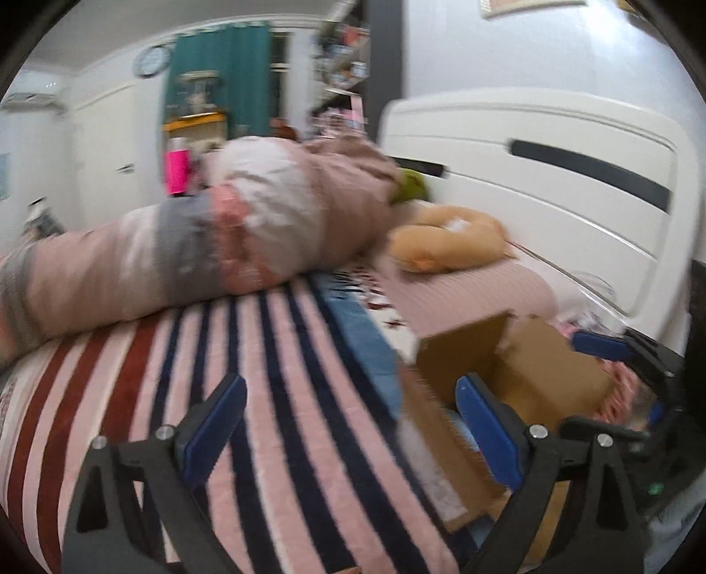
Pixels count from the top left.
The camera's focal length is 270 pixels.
<question>What distance separates the box at (543, 367) from the camera? Reply in plain English.</question>
<answer>It's 24.2 cm away.</answer>
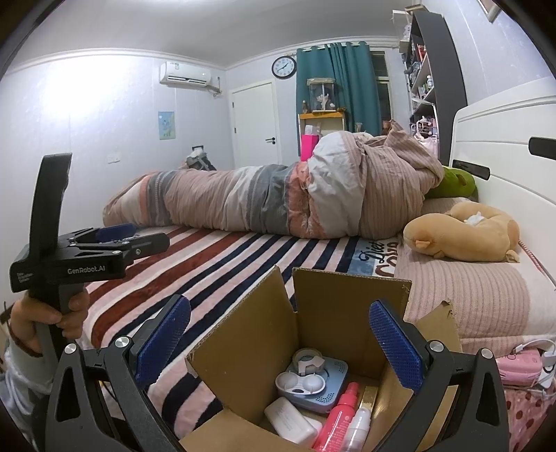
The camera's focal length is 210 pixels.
<question>What distance separates the cardboard box at (243, 348) from the camera? Reply in plain English.</question>
<answer>It's 18.2 cm away.</answer>
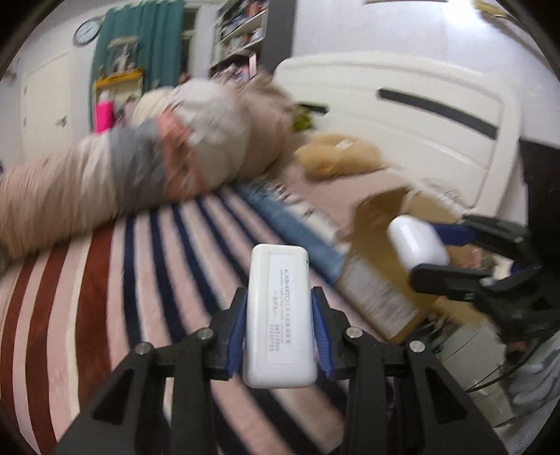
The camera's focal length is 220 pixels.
<question>What distance separates the striped blanket at (105, 298) from the camera? Reply in plain English.</question>
<answer>It's 27.9 cm away.</answer>
